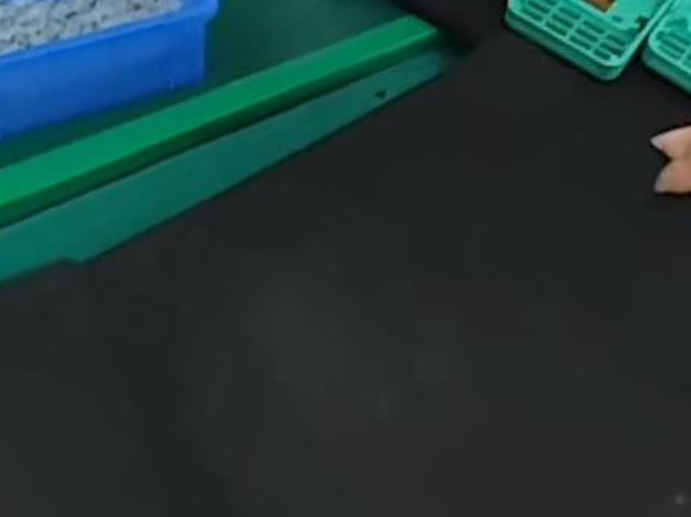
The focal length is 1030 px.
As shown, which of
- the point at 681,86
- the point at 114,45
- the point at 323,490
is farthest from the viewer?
the point at 681,86

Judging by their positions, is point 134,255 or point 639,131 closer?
point 134,255

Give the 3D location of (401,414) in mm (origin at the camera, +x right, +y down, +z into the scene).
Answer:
(21, 58, 385)

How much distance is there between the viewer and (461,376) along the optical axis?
401mm

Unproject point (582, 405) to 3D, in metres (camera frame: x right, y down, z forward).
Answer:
(0.091, 0.056, 0.397)

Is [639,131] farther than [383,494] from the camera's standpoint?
Yes

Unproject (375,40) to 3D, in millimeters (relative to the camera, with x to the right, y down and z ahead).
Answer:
(17, -123, 578)

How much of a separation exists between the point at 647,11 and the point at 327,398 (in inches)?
12.74

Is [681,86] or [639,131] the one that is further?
[681,86]

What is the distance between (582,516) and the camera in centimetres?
36.7

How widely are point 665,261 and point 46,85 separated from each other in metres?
0.296

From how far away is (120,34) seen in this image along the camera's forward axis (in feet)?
1.610

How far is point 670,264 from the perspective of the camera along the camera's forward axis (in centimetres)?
44.0

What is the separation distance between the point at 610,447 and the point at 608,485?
0.016 metres

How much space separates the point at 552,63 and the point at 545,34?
2.6 centimetres

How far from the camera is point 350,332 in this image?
1.362ft

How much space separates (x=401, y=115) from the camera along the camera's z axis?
19.33 inches

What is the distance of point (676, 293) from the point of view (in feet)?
1.433

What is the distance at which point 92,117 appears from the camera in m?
0.514

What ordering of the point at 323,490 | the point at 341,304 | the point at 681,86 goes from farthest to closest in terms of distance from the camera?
1. the point at 681,86
2. the point at 341,304
3. the point at 323,490

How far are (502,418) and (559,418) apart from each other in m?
0.023

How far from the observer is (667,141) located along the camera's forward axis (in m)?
0.463

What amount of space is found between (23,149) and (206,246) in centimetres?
12.3
